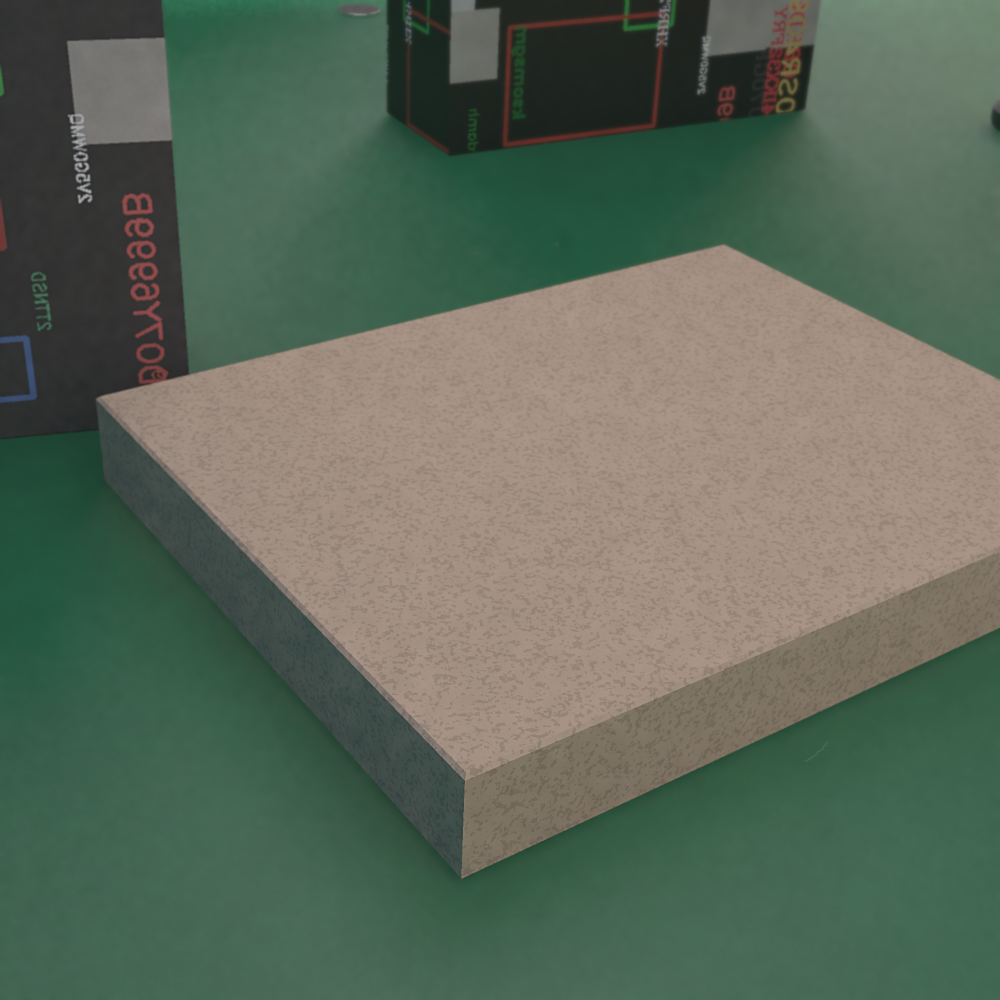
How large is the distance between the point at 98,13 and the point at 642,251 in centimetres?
22.3

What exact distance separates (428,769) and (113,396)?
145 mm

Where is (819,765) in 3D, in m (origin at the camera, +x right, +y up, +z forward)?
(0.061, -0.051, 0.294)

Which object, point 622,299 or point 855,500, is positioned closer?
point 855,500

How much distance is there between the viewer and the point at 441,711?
0.267 metres

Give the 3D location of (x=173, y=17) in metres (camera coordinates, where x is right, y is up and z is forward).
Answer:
(-0.161, 0.238, 0.758)

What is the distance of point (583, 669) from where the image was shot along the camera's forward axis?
10.96 inches

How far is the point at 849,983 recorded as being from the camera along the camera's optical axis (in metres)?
0.249

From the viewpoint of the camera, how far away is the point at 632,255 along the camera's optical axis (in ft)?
1.685

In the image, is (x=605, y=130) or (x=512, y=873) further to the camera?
(x=605, y=130)

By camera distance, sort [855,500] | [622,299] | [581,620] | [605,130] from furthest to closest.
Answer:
[605,130]
[622,299]
[855,500]
[581,620]

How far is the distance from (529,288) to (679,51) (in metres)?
0.186

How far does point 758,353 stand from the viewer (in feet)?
1.300

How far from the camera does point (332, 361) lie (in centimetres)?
38.3

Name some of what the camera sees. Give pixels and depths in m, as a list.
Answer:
- box (578, 530): 0.319 m

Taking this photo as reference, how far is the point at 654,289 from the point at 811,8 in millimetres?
269

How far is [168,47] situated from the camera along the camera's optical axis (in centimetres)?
71.1

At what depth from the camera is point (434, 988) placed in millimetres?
245
